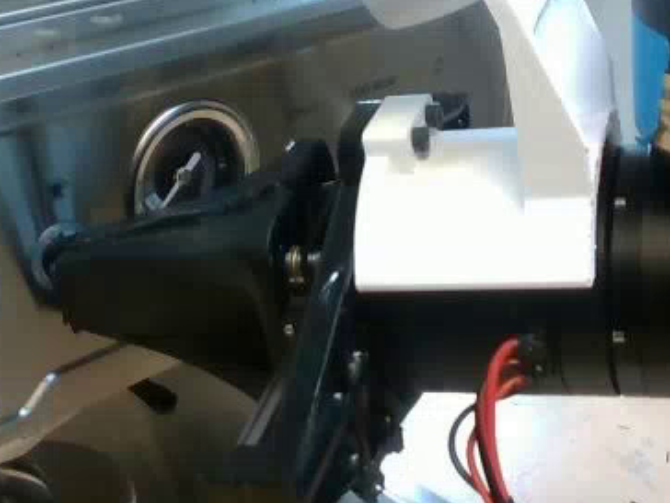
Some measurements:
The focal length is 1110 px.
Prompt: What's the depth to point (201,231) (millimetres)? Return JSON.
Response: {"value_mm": 267}

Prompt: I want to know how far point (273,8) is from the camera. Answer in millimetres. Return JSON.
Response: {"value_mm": 327}

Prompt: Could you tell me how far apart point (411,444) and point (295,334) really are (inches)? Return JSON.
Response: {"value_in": 17.8}

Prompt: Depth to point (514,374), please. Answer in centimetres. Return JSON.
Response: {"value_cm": 23.6}

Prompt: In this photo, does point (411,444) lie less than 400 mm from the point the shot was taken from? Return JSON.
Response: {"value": false}

